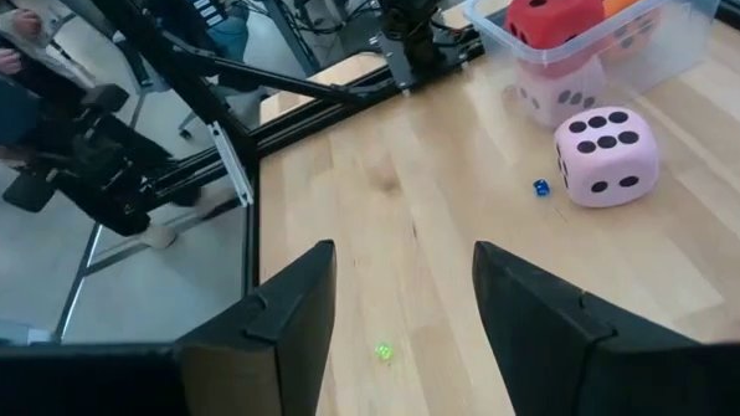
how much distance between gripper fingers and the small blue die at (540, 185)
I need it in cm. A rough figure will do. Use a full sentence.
The separation between the fingertips and the small blue die at (540, 185) measures 41 cm.
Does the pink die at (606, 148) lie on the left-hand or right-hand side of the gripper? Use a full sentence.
From the hand's current position, the pink die at (606, 148) is to the right.
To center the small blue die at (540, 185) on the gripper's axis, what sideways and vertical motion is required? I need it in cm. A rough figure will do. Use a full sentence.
To center the small blue die at (540, 185) on the tool axis, the gripper moves 19 cm right and 11 cm down.
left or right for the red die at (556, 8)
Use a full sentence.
In this image, the red die at (556, 8) sits on the gripper's right.
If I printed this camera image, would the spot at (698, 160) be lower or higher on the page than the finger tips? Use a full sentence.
The spot at (698, 160) is higher in the camera image.
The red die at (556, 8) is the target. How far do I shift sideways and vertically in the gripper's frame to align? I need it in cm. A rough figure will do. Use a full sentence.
To center the red die at (556, 8) on the tool axis, the gripper moves 18 cm right and 9 cm up.
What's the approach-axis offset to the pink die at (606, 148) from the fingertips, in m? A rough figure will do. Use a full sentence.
Depth-wise, along the approach, the pink die at (606, 148) lies in front of the fingers by 0.29 m.
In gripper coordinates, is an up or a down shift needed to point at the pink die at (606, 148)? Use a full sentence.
In the tool frame, the vertical direction toward the pink die at (606, 148) is down.
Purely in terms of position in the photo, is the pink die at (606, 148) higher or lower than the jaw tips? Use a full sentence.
The pink die at (606, 148) is higher in the photo.
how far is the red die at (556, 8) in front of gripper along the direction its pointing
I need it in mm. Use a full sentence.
Only counting the approach direction, the red die at (556, 8) is forward of the fingertip plane by 362 mm.
